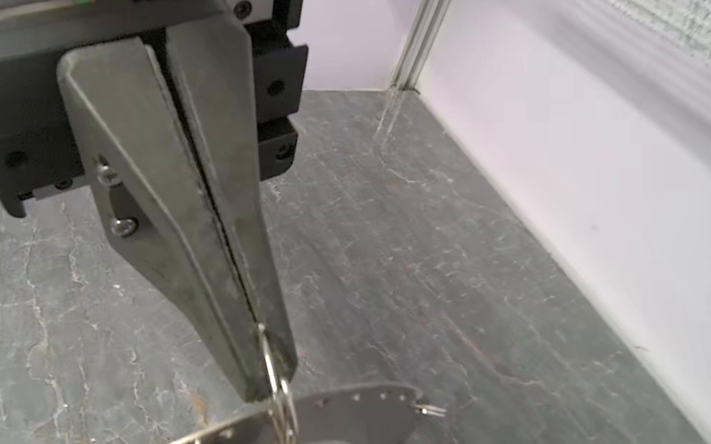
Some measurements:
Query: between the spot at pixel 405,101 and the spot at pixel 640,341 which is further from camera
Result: spot at pixel 405,101
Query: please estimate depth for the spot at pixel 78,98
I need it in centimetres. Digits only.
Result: 9.8
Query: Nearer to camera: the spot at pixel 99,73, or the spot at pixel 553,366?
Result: spot at pixel 99,73
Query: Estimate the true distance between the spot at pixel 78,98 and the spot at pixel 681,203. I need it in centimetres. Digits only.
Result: 60.7
